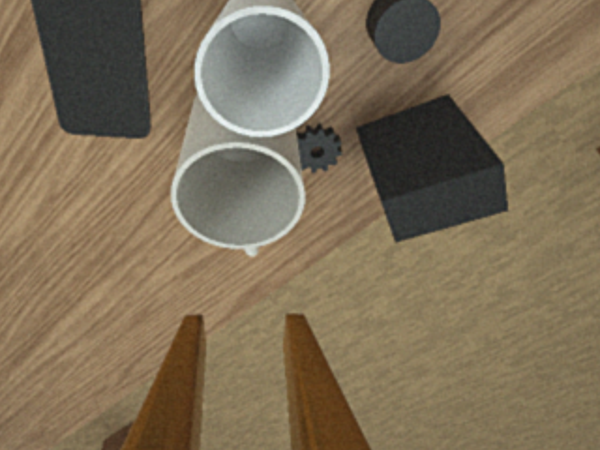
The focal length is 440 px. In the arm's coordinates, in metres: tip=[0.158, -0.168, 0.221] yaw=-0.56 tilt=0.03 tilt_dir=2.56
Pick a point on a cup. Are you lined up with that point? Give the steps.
Cup: at (261, 62)
Going straight down, the gripper lands at: (252, 32)
Gap right in the image ~ 0.006 m
Gap up in the image ~ -0.013 m
Image right, in the arm's axes = (cos(yaw), sin(yaw)) = (cos(-0.56), sin(-0.56)) = (0.847, -0.531)
Image up, in the arm's axes = (-sin(yaw), cos(yaw)) = (0.531, 0.847)
Move = gap right * image right + gap up * image up = 0.006 * (0.847, -0.531) + (-0.013) * (0.531, 0.847) = (-0.002, -0.014) m
New position = tip + move = (0.158, -0.168) + (-0.002, -0.014) = (0.156, -0.182) m
Length of the move = sqrt((-0.002)**2 + (-0.014)**2) = 0.014 m
Lined up (within 0.02 m)? 0.014 < 0.02, so yes
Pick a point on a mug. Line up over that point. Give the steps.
Mug: at (237, 184)
Going straight down, the gripper lands at: (252, 32)
Gap right in the image ~ -0.011 m
Gap up in the image ~ -0.103 m
Image right, in the arm's axes = (cos(yaw), sin(yaw)) = (cos(-0.56), sin(-0.56)) = (0.847, -0.531)
Image up, in the arm's axes = (-sin(yaw), cos(yaw)) = (0.531, 0.847)
Move = gap right * image right + gap up * image up = -0.011 * (0.847, -0.531) + (-0.103) * (0.531, 0.847) = (-0.064, -0.081) m
New position = tip + move = (0.158, -0.168) + (-0.064, -0.081) = (0.094, -0.249) m
Length of the move = sqrt((-0.064)**2 + (-0.081)**2) = 0.103 m
Lined up to begin with (within 0.02 m)? 0.103 >= 0.02, so no
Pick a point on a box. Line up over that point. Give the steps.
Box: at (432, 169)
Going straight down, the gripper lands at: (252, 32)
Gap right in the image ~ 0.111 m
Gap up in the image ~ -0.059 m
Image right, in the arm's axes = (cos(yaw), sin(yaw)) = (cos(-0.56), sin(-0.56)) = (0.847, -0.531)
Image up, in the arm's axes = (-sin(yaw), cos(yaw)) = (0.531, 0.847)
Move = gap right * image right + gap up * image up = 0.111 * (0.847, -0.531) + (-0.059) * (0.531, 0.847) = (0.063, -0.109) m
New position = tip + move = (0.158, -0.168) + (0.063, -0.109) = (0.221, -0.277) m
Length of the move = sqrt(0.063**2 + (-0.109)**2) = 0.126 m
Lined up to begin with (within 0.02 m)? 0.126 >= 0.02, so no
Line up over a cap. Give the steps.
Cap: at (402, 25)
Going straight down, the gripper lands at: (252, 32)
Gap right in the image ~ 0.091 m
Gap up in the image ~ 0.012 m
Image right, in the arm's axes = (cos(yaw), sin(yaw)) = (cos(-0.56), sin(-0.56)) = (0.847, -0.531)
Image up, in the arm's axes = (-sin(yaw), cos(yaw)) = (0.531, 0.847)
Move = gap right * image right + gap up * image up = 0.091 * (0.847, -0.531) + 0.012 * (0.531, 0.847) = (0.083, -0.038) m
New position = tip + move = (0.158, -0.168) + (0.083, -0.038) = (0.241, -0.206) m
Length of the move = sqrt(0.083**2 + (-0.038)**2) = 0.091 m
Lined up to begin with (within 0.02 m)? 0.091 >= 0.02, so no
